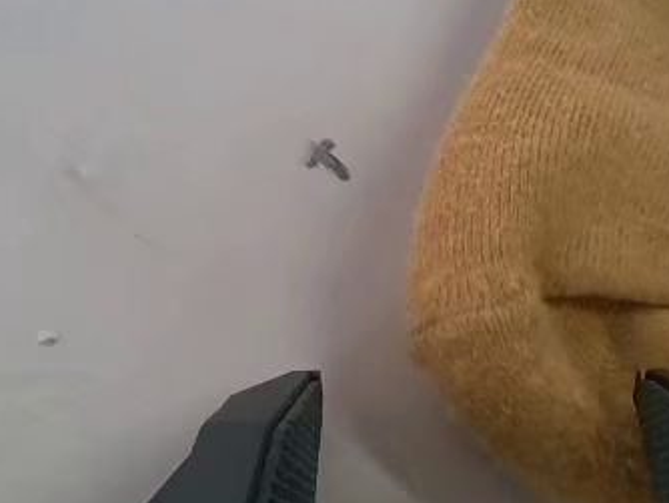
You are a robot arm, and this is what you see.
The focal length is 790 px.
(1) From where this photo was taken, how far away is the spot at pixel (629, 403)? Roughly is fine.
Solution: From the viewpoint of this photo, the spot at pixel (629, 403) is 10 centimeters away.
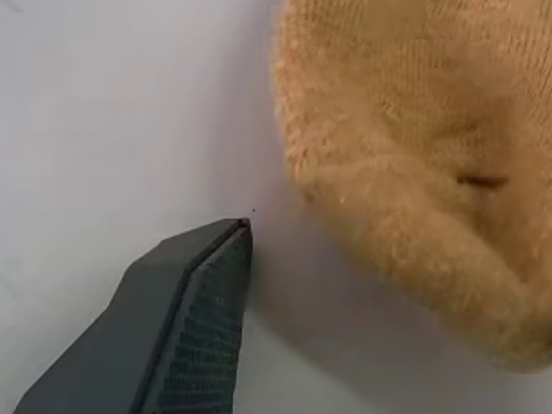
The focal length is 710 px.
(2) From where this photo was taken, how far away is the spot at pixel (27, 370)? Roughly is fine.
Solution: From the viewpoint of this photo, the spot at pixel (27, 370) is 9 centimeters away.
